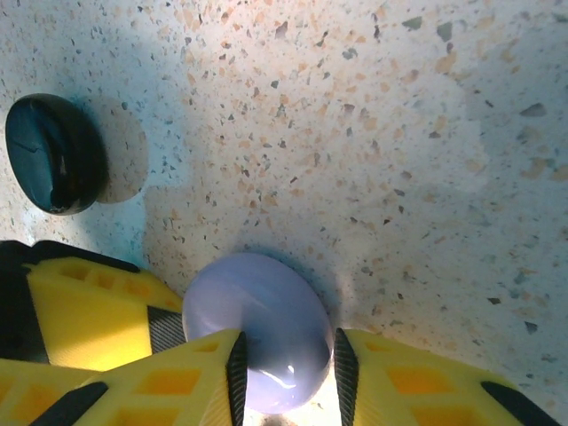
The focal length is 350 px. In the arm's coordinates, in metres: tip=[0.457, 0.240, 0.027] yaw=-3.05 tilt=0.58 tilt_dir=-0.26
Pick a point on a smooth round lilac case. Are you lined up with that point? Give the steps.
Smooth round lilac case: pixel (247, 292)
Where the gripper would land: (290, 345)
Offset right in the picture ≈ -0.012 m
Offset up in the picture ≈ 0.014 m
Picture right, in the arm's axes = (cos(yaw), sin(yaw)) = (cos(-3.05), sin(-3.05)) = (-0.996, -0.091)
Picture up, in the arm's axes = (-sin(yaw), cos(yaw)) = (0.091, -0.996)
Move = offset right × picture right + offset up × picture up = -0.012 × (-0.996, -0.091) + 0.014 × (0.091, -0.996) = (0.013, -0.013) m
New position = tip + move = (0.457, 0.240) + (0.013, -0.013) = (0.470, 0.227) m
Length of the move = √(0.013² + (-0.013)²) = 0.018 m
Lined up (within 0.02 m)? 0.018 < 0.02, so yes
